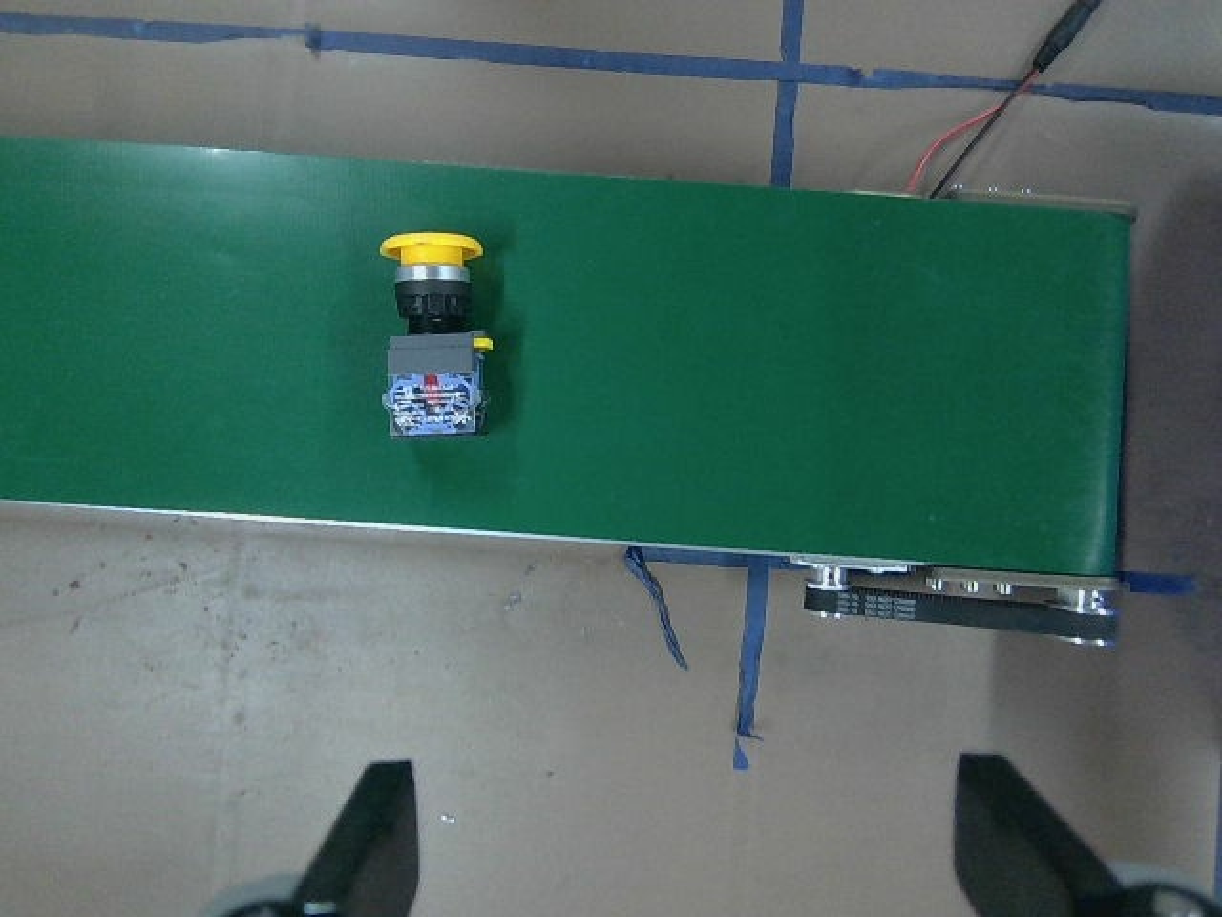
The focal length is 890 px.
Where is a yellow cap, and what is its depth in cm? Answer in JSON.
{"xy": [413, 247], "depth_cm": 34.0}
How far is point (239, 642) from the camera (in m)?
0.43
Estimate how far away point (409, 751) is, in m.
0.43
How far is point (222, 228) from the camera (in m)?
0.36
